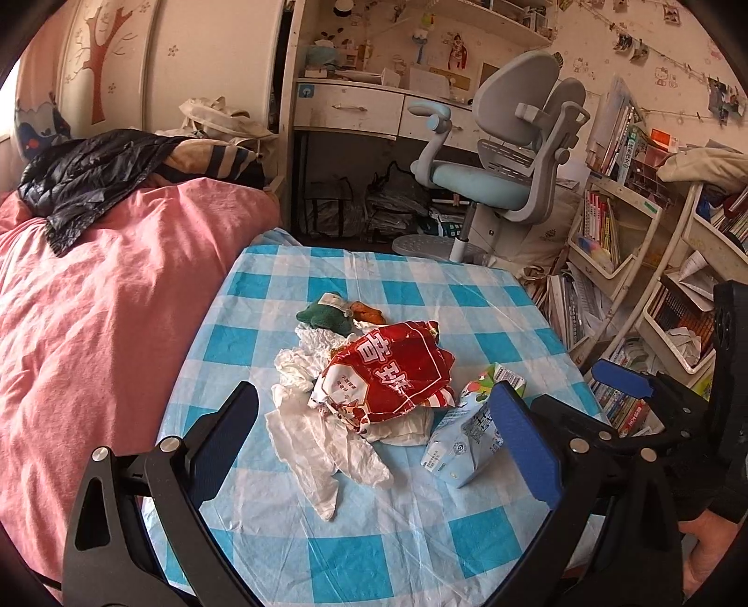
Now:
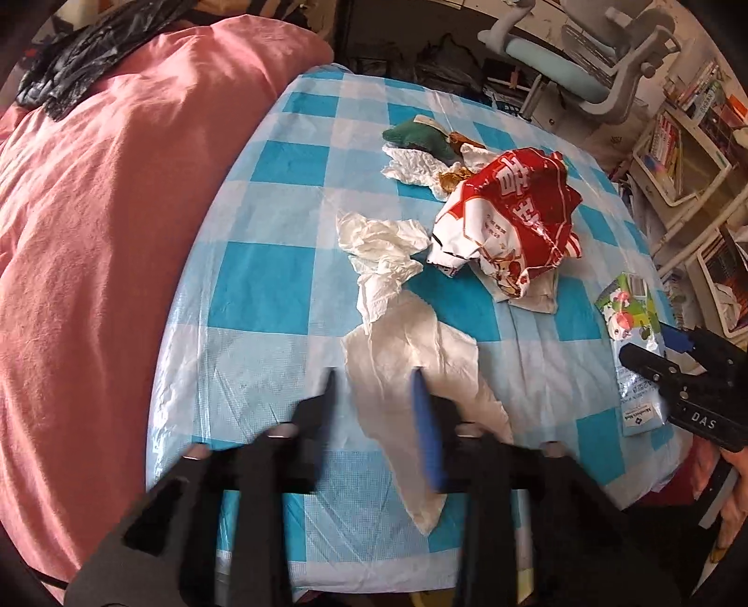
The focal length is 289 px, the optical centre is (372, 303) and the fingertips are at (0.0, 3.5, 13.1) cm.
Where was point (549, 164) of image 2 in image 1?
[413, 334]
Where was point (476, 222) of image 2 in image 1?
[330, 380]
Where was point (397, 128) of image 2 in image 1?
[307, 310]
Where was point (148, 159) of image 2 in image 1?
[134, 335]
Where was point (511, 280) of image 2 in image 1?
[355, 420]
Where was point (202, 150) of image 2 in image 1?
[170, 329]
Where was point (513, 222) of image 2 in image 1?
[368, 381]
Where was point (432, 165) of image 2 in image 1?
[332, 339]
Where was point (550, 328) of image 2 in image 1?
[419, 457]
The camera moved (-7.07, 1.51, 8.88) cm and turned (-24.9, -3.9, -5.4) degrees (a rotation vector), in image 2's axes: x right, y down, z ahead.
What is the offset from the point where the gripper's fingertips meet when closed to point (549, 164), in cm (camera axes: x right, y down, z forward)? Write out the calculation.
In image 1: (413, 334)
Lens distortion: too large to triangulate
Depth ≈ 15.4 cm
Right of the camera ≈ 12.2 cm
Down from the camera ≈ -9.6 cm
From the fingertips = (right, down, depth) - fingertips = (12.2, -9.6, 15.4) - (0.0, 3.5, 13.1) = (12.2, -13.1, 2.3) cm
If I closed now, would that point be between the fingertips? no
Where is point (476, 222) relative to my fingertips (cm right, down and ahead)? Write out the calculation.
In image 1: (330, 380)
Lens distortion: too large to triangulate
Depth ≈ 14.3 cm
Right of the camera ≈ 5.6 cm
Down from the camera ≈ -4.4 cm
From the fingertips = (right, down, depth) - fingertips = (5.6, -4.4, 14.3) - (0.0, 3.5, 13.1) = (5.6, -7.9, 1.2) cm
If I closed now, would that point be between the fingertips? no
